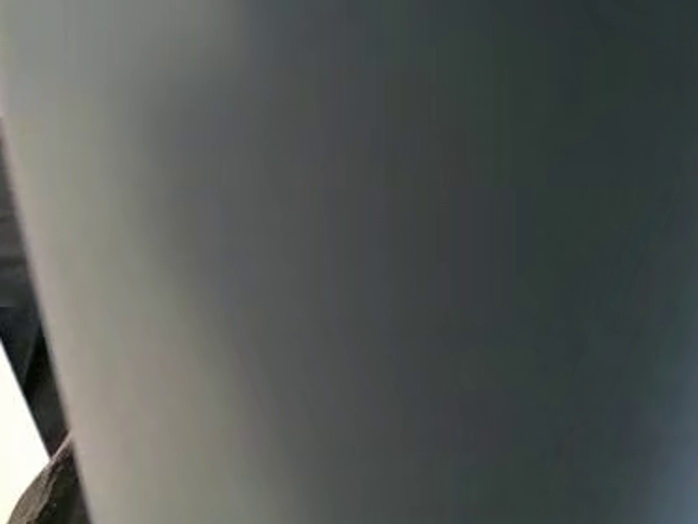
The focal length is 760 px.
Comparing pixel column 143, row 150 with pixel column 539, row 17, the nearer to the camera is pixel column 539, row 17.
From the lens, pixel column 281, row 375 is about 6.0 cm away.
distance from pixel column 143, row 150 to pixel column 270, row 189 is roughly 4.3 cm
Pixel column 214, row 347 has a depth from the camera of 6.6 cm.
